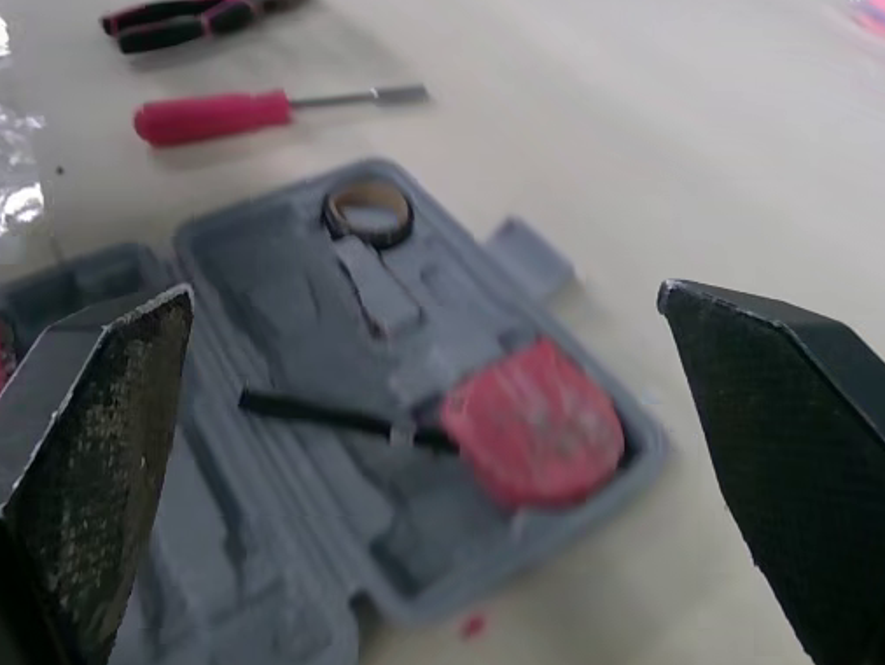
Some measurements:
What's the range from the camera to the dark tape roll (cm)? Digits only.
34.1
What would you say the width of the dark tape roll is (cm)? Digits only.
4.3
